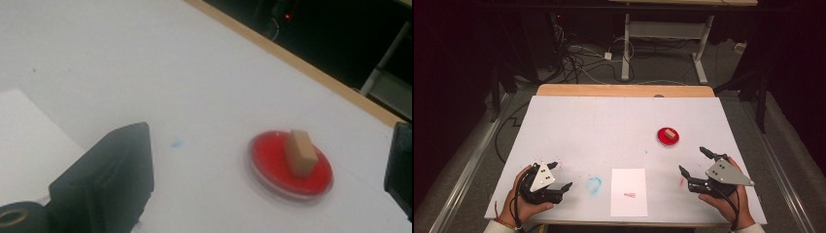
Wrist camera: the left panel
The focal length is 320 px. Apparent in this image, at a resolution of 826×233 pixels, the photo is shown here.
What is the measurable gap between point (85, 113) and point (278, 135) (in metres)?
0.168

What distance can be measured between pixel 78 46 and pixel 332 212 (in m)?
0.307

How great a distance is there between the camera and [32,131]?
249mm

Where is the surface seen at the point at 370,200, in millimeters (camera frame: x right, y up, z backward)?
(153, -78, -277)

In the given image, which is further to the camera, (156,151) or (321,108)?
(321,108)

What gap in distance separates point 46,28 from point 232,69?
0.705ft

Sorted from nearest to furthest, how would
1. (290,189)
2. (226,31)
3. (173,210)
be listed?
(173,210)
(290,189)
(226,31)

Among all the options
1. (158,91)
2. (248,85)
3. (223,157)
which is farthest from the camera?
(248,85)

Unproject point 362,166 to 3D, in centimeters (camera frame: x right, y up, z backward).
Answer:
(16.5, -5.2, -31.6)

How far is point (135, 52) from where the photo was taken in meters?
0.385

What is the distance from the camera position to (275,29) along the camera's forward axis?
6.303 feet

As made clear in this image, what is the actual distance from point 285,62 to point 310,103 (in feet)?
0.473

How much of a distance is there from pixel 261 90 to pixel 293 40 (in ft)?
5.207

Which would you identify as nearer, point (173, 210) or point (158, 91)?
point (173, 210)

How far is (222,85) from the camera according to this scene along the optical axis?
1.232 ft

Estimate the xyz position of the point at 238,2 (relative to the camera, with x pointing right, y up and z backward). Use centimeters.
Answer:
(17.9, 61.6, -173.8)

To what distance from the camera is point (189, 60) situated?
40.3 cm

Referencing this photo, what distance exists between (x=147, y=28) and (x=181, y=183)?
270mm

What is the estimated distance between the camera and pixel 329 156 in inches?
12.47

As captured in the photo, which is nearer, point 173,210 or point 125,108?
point 173,210

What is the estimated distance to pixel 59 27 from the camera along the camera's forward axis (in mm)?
386

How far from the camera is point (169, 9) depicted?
0.522 metres

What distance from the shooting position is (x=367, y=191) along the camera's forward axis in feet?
0.938
